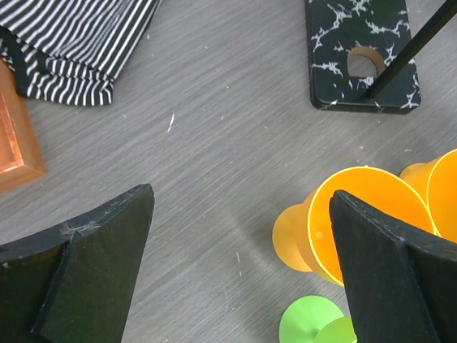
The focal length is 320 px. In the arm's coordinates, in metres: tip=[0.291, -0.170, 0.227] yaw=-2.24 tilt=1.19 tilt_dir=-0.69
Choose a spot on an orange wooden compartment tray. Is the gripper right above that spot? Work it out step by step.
Orange wooden compartment tray: pixel (15, 162)
Going straight down, the gripper lands at: (228, 230)
Error right in the picture ≈ -0.211 m
Error up in the picture ≈ 0.055 m
Picture right, in the arm's axes = (cos(yaw), sin(yaw)) = (cos(-2.24), sin(-2.24)) = (-0.620, -0.784)
Picture up, in the arm's axes = (-sin(yaw), cos(yaw)) = (0.784, -0.620)
Move = error right × picture right + error up × picture up = -0.211 × (-0.620, -0.784) + 0.055 × (0.784, -0.620) = (0.174, 0.131) m
Goal = tip + move = (0.291, -0.170) + (0.174, 0.131) = (0.465, -0.039) m
Distance to move = √(0.174² + 0.131²) = 0.218 m
Lined up (within 0.02 m)? 0.218 ≥ 0.02, so no
